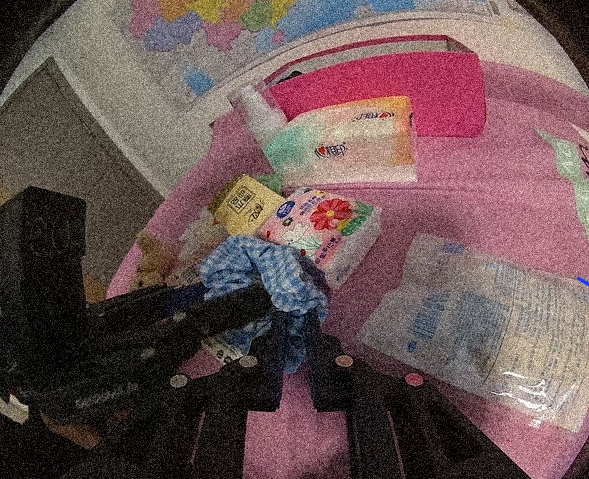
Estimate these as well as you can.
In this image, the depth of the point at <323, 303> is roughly 116mm.
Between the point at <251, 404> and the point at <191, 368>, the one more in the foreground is the point at <251, 404>.
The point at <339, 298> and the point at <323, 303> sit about 19mm from each other.
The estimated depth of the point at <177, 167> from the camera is 946mm.
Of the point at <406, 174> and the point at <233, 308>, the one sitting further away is the point at <406, 174>.
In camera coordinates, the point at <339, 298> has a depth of 132mm.
